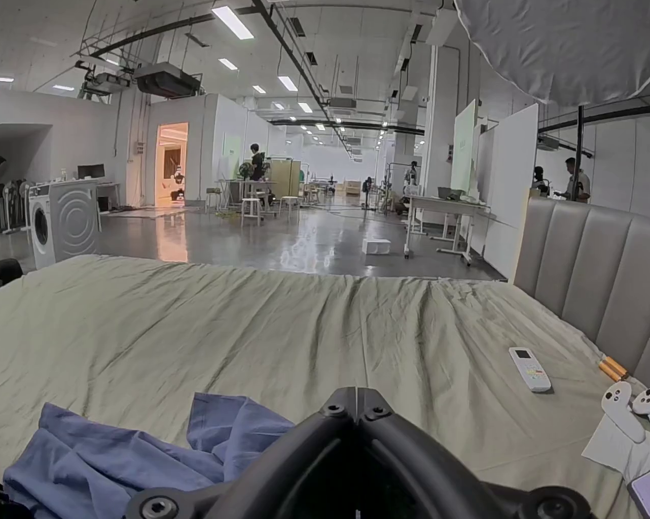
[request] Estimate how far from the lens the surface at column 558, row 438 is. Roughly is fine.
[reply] 27 cm
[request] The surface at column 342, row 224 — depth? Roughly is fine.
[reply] 536 cm
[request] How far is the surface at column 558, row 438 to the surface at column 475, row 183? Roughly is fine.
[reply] 372 cm
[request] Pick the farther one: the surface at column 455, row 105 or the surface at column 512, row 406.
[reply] the surface at column 455, row 105
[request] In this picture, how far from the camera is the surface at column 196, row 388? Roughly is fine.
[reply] 41 cm
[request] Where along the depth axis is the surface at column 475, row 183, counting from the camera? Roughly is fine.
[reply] 336 cm
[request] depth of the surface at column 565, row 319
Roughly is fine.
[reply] 62 cm
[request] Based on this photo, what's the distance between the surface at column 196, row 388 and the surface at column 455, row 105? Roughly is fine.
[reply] 641 cm
